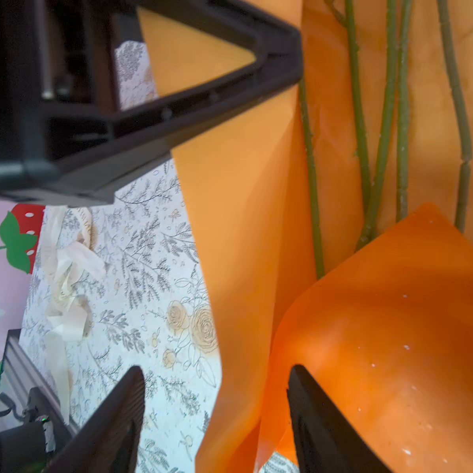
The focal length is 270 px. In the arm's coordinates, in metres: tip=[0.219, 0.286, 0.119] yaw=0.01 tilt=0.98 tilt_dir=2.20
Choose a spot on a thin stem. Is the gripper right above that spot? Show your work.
Thin stem: pixel (464, 130)
Spot straight below the gripper: (320, 349)
Offset right in the picture ≈ 0.090 m
Offset up in the picture ≈ 0.109 m
Picture right, in the arm's axes = (cos(yaw), sin(yaw)) = (cos(0.01), sin(0.01)) = (1.000, 0.010)
Picture up, in the arm's axes = (-sin(yaw), cos(yaw)) = (-0.010, 1.000)
Move = offset right · picture right + offset up · picture up = 0.090 · (1.000, 0.010) + 0.109 · (-0.010, 1.000) = (0.089, 0.110) m
New position = tip + move = (0.219, 0.286) + (0.089, 0.110) = (0.308, 0.396) m
Distance to move = √(0.089² + 0.110²) = 0.141 m
Lined up (within 0.02 m)? 0.141 ≥ 0.02, so no
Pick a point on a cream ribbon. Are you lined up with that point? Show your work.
Cream ribbon: pixel (64, 263)
Spot straight below the gripper: (320, 349)
Offset right in the picture ≈ -0.392 m
Offset up in the picture ≈ 0.095 m
Picture right, in the arm's axes = (cos(yaw), sin(yaw)) = (cos(0.01), sin(0.01)) = (1.000, 0.010)
Picture up, in the arm's axes = (-sin(yaw), cos(yaw)) = (-0.010, 1.000)
Move = offset right · picture right + offset up · picture up = -0.392 · (1.000, 0.010) + 0.095 · (-0.010, 1.000) = (-0.393, 0.091) m
New position = tip + move = (0.219, 0.286) + (-0.393, 0.091) = (-0.174, 0.377) m
Distance to move = √((-0.393)² + 0.091²) = 0.403 m
Lined up (within 0.02 m)? 0.403 ≥ 0.02, so no
